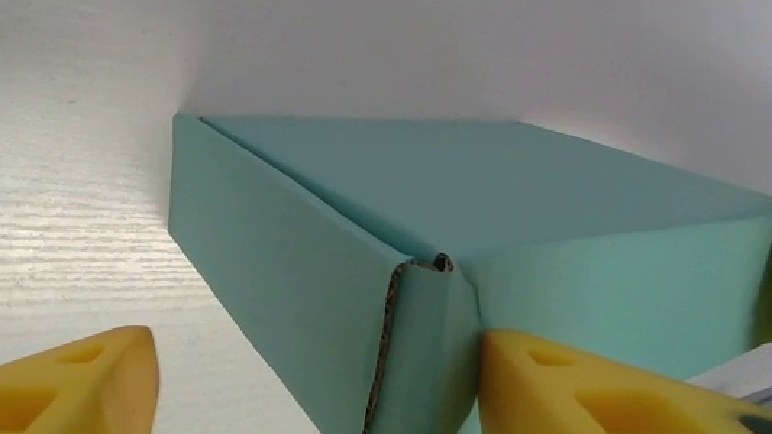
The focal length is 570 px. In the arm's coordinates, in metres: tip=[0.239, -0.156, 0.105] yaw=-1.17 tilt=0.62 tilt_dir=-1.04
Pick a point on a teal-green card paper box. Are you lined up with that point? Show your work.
Teal-green card paper box: pixel (362, 248)
Spot straight below the gripper: (325, 358)
Gap right in the image ≈ 0.005 m
Gap up in the image ≈ 0.021 m
Image right, in the arm's axes = (cos(yaw), sin(yaw)) = (cos(-1.17), sin(-1.17)) = (0.390, -0.921)
Image up, in the arm's axes = (-sin(yaw), cos(yaw)) = (0.921, 0.390)
Move = gap right × image right + gap up × image up = 0.005 × (0.390, -0.921) + 0.021 × (0.921, 0.390) = (0.021, 0.004) m
New position = tip + move = (0.239, -0.156) + (0.021, 0.004) = (0.260, -0.152) m
Length of the move = √(0.021² + 0.004²) = 0.021 m
Lined up (within 0.02 m)? 0.021 ≥ 0.02, so no
